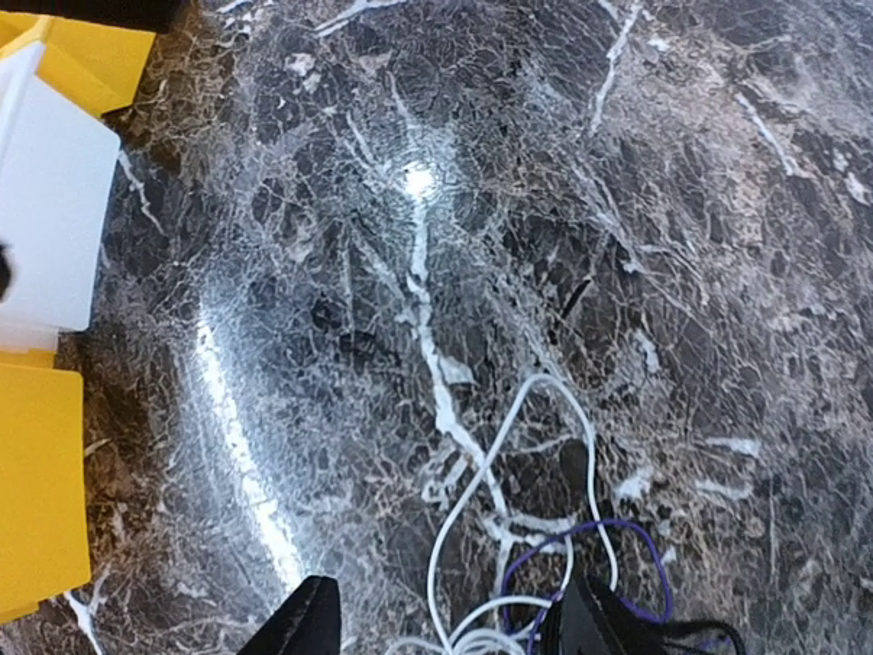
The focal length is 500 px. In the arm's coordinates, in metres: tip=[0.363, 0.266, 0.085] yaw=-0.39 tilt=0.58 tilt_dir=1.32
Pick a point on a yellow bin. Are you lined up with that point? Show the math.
Yellow bin: at (44, 507)
Going straight down, the gripper lands at: (470, 525)
Error right in the image: about -0.178 m
Error up in the image: about -0.007 m, after correcting for the viewing angle (in raw pixels, the point is above the landing spot)
Image right, in the arm's axes = (cos(yaw), sin(yaw)) = (cos(-0.39), sin(-0.39)) = (0.925, -0.380)
Image up, in the arm's axes = (-sin(yaw), cos(yaw)) = (0.380, 0.925)
Move = error right * image right + error up * image up = -0.178 * (0.925, -0.380) + (-0.007) * (0.380, 0.925) = (-0.167, 0.061) m
Target = tip + move = (0.363, 0.266) + (-0.167, 0.061) = (0.196, 0.327) m
Length of the move = sqrt((-0.167)^2 + 0.061^2) = 0.178 m
Lined up (within 0.02 m)? 0.178 >= 0.02, so no
